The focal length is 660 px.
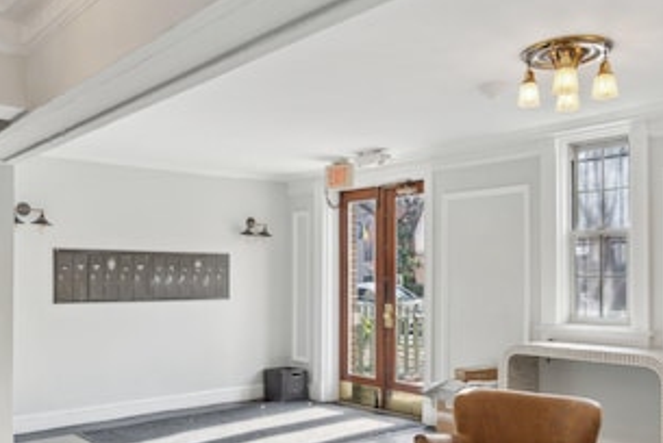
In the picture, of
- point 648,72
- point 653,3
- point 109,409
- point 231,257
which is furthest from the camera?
point 231,257

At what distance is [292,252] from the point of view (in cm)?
741

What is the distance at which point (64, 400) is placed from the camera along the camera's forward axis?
569cm

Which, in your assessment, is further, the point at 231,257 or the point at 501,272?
the point at 231,257

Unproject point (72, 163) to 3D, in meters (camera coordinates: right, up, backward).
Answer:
(-2.32, 0.50, -5.93)

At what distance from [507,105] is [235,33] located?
272 centimetres

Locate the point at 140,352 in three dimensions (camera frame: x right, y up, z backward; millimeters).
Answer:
(-1835, -1274, -6214)

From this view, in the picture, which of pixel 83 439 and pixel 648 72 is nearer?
pixel 648 72

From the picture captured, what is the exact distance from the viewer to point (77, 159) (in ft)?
19.5

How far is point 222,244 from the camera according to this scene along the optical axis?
691 centimetres

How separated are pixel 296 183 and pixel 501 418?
4.58m

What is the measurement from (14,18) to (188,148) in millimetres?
2884

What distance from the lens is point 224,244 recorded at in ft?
22.7

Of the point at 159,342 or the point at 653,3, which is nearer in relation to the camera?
the point at 653,3

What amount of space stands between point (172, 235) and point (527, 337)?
11.6 feet

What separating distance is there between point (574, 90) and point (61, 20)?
2.30m

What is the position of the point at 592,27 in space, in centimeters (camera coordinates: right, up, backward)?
(114, 84, -296)

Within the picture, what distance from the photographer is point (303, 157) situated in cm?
617

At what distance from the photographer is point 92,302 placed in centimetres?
596

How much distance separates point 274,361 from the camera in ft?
23.7

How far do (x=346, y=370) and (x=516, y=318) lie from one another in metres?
2.28

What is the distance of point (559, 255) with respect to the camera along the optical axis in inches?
196

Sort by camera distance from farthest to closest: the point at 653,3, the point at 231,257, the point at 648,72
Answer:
the point at 231,257, the point at 648,72, the point at 653,3
